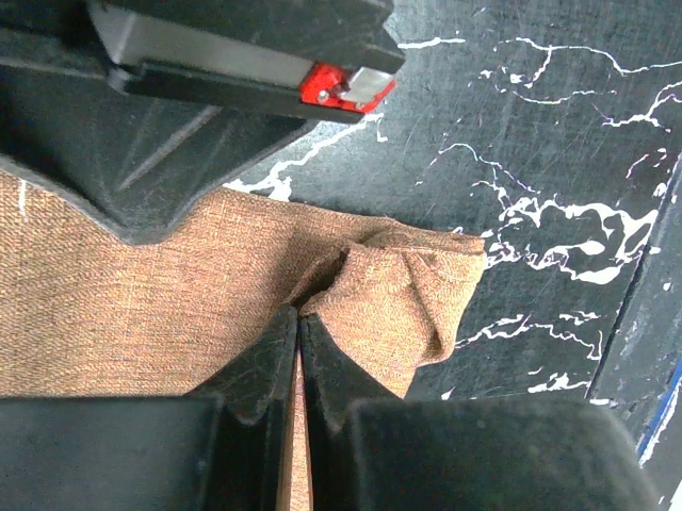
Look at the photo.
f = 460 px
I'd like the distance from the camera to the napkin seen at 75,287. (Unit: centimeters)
13.9 centimeters

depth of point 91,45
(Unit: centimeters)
5.4 centimeters

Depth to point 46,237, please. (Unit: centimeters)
12.8 centimeters

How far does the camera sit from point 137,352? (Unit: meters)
0.157 meters

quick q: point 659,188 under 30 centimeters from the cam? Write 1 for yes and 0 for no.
1

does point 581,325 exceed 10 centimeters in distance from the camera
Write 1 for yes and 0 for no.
1

